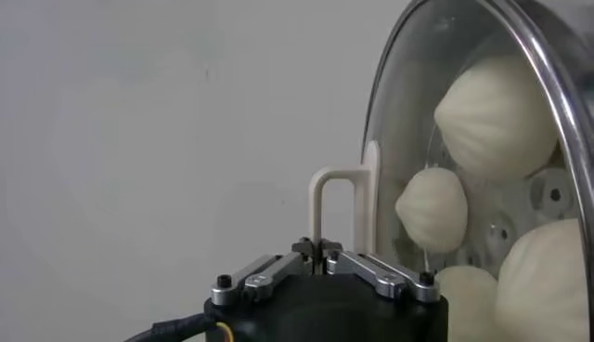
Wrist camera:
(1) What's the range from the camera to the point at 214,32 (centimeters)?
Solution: 51.8 cm
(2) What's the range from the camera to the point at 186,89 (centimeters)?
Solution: 53.0 cm
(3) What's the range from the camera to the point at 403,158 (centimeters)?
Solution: 31.0 cm
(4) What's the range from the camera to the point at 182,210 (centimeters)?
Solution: 56.0 cm
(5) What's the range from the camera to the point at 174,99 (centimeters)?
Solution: 53.3 cm
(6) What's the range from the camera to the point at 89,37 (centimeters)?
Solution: 51.4 cm
